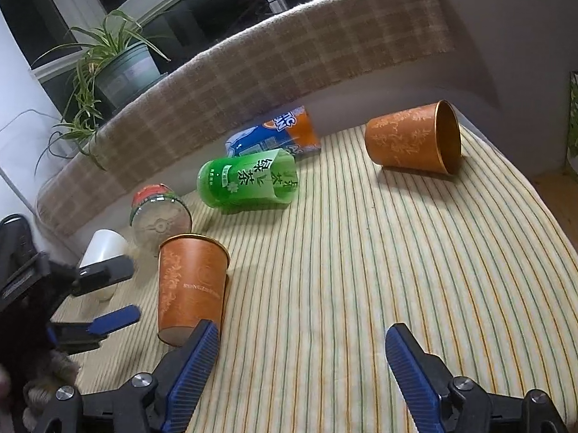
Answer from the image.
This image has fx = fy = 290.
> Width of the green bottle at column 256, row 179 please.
61 millimeters
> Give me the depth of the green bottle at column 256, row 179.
305 millimeters
